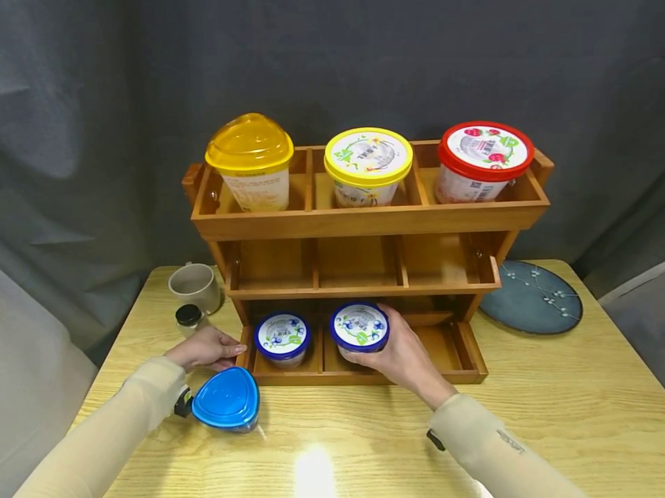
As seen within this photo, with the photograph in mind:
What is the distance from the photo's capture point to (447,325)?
0.671 metres

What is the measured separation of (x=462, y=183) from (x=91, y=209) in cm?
52.5

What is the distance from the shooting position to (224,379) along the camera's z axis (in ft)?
1.633

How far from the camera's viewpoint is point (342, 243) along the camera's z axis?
0.559 meters

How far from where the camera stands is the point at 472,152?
1.210ft

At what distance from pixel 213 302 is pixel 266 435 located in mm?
301

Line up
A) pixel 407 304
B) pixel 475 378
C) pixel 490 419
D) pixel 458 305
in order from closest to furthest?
1. pixel 490 419
2. pixel 475 378
3. pixel 458 305
4. pixel 407 304

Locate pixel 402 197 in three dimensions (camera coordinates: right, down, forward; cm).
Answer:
(9.0, -7.4, 44.7)

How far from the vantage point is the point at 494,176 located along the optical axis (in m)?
0.365

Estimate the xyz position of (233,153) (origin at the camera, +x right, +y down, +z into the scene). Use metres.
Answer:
(-0.103, -0.111, 0.347)

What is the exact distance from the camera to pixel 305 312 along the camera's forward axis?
2.156 ft

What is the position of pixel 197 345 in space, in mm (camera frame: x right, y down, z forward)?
(-212, 167, 522)

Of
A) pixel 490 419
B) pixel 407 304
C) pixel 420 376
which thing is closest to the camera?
pixel 490 419

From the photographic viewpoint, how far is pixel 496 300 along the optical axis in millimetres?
734

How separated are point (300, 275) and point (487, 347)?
388 millimetres

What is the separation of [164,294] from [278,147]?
578 millimetres

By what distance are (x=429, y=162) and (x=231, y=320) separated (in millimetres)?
554

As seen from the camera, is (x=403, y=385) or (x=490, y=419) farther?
(x=403, y=385)

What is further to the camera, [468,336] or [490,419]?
[468,336]

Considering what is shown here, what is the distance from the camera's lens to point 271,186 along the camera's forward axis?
379 millimetres

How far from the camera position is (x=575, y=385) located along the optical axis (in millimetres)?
599

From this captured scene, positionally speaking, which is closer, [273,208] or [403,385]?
[273,208]

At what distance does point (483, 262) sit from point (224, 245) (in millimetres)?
390
